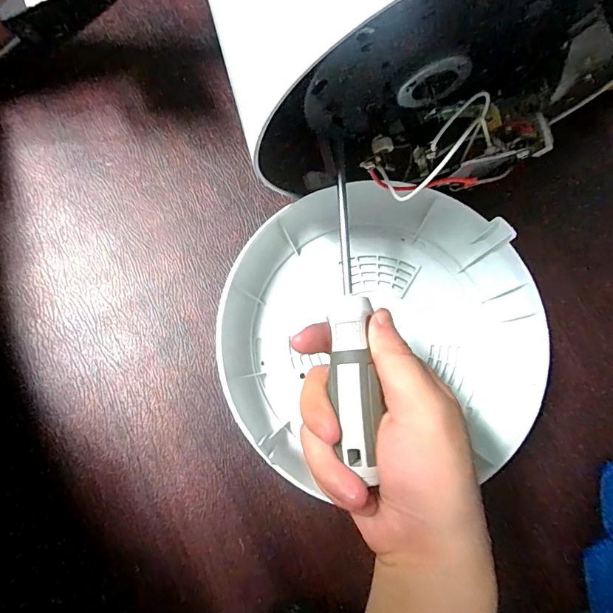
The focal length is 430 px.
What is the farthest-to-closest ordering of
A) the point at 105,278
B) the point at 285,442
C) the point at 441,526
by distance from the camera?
1. the point at 105,278
2. the point at 285,442
3. the point at 441,526

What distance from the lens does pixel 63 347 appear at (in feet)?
0.951

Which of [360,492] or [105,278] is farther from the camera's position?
[105,278]

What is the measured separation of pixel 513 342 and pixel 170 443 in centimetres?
24.1

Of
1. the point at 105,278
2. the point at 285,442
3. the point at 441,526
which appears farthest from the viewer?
the point at 105,278

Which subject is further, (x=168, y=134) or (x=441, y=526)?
(x=168, y=134)

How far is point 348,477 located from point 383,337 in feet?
0.212

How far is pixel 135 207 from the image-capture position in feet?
1.030

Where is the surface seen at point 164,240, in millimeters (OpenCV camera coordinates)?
(-103, -48, 310)

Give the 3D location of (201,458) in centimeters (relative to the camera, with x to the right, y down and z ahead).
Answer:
(-6.9, 10.0, 28.0)

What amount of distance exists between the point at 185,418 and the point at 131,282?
4.07 inches

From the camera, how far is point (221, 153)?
1.076 feet

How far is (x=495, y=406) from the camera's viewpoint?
28.4 cm

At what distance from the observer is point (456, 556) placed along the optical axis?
0.572 ft

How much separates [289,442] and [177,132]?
245 mm

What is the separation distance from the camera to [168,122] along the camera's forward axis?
0.330m

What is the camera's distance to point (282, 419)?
28.0 cm

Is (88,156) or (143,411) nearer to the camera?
(143,411)

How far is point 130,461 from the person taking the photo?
0.909 ft

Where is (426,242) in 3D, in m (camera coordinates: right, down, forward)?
(0.089, -0.048, 0.317)

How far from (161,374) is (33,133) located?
210 millimetres

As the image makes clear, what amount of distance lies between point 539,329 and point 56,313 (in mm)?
328

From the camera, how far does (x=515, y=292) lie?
0.292 metres
